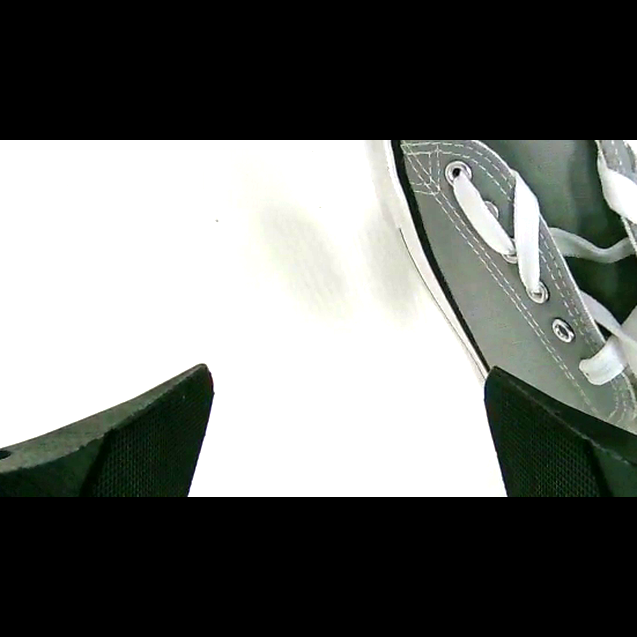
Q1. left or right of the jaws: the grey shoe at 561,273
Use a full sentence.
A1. With the gripper as reference, the grey shoe at 561,273 sits to the right.

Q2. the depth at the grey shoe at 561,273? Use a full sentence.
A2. By my estimate, the grey shoe at 561,273 is 144 mm from the camera.

